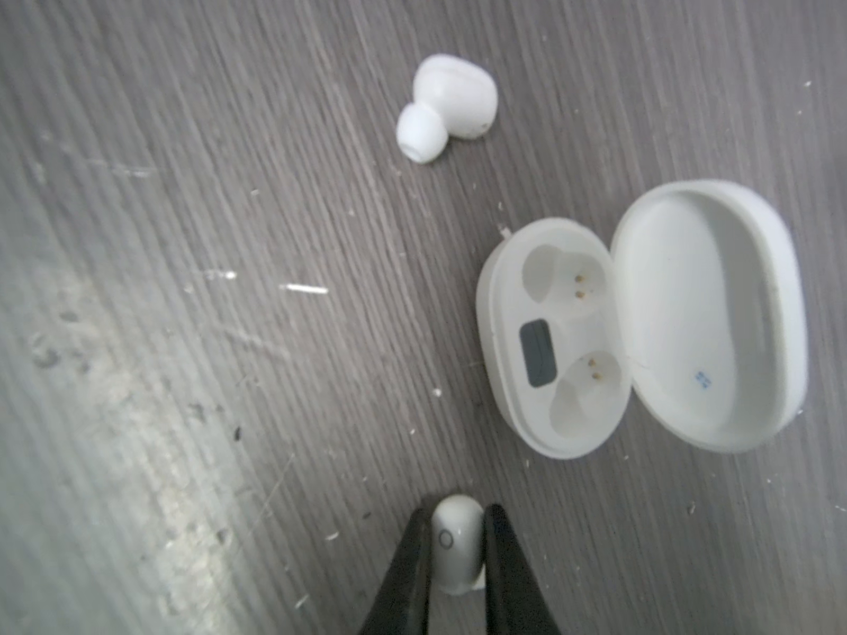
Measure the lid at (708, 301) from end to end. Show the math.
Real span ≈ 5.8 cm
Edges: (692, 181), (730, 451)
Span in pixels = √((730 - 692)² + (451 - 181)²) = 273 px
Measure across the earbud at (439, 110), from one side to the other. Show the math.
Real span ≈ 2.0 cm
Edges: (413, 100), (487, 129)
Span in pixels = √((487 - 413)² + (129 - 100)²) = 79 px
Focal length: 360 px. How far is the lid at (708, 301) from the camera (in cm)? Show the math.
Distance from the camera = focal length × real span / span in pixels = 360 × 5.8 / 273 = 7.6 cm
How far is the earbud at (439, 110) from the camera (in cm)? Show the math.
Distance from the camera = focal length × real span / span in pixels = 360 × 2.0 / 79 = 9.1 cm
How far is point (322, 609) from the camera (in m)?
0.09
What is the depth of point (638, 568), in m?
0.13
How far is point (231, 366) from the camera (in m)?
0.08
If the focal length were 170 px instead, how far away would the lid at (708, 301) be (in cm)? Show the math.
Distance from the camera = focal length × real span / span in pixels = 170 × 5.8 / 273 = 3.6 cm
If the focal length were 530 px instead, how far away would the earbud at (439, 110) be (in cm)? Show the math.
Distance from the camera = focal length × real span / span in pixels = 530 × 2.0 / 79 = 13.4 cm
